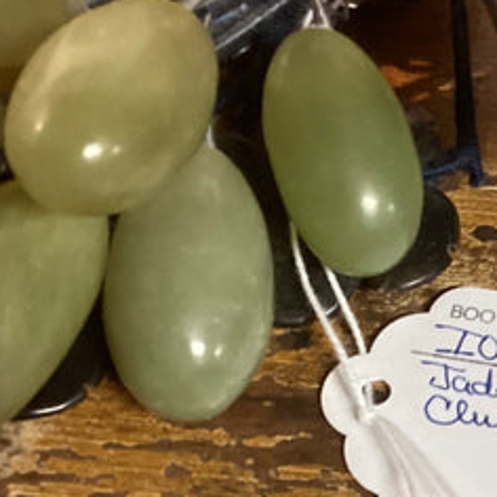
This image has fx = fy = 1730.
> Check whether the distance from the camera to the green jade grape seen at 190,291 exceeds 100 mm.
yes
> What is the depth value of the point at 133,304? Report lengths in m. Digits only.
0.168
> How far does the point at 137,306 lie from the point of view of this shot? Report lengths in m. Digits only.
0.168
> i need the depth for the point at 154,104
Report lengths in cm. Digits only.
15.6
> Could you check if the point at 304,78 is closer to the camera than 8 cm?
no
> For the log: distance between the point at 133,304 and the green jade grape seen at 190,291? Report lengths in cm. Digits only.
0.6
